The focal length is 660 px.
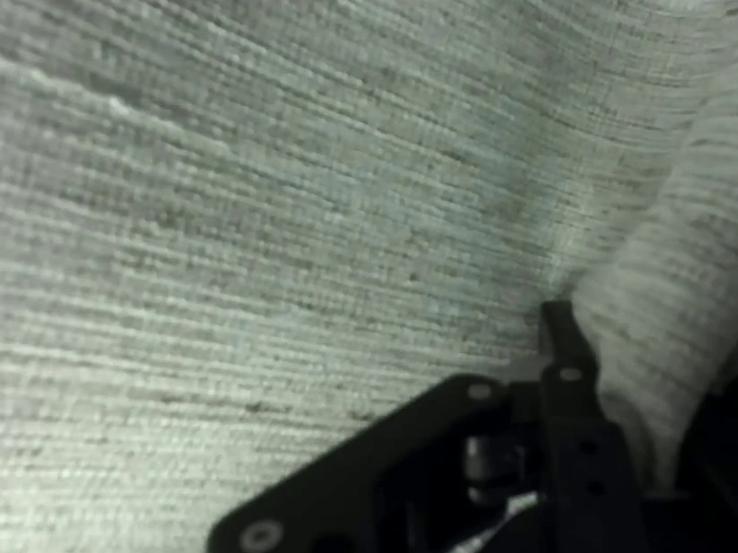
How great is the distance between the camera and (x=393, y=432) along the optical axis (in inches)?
4.30

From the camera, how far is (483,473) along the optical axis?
0.122 meters

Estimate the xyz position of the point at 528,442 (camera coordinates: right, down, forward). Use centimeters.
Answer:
(3.0, 3.1, 12.0)

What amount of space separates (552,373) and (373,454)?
43mm

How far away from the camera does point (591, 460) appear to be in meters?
0.092

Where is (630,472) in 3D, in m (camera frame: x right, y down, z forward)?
(0.037, 0.028, 0.089)

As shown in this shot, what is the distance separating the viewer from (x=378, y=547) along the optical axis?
3.58 inches

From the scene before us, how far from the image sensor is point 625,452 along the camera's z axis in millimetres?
94

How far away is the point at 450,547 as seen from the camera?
11.4 cm

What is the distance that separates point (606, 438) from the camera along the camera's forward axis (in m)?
0.096

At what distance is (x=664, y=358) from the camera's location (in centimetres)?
12.2

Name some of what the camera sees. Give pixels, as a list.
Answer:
- curtain (274, 205)
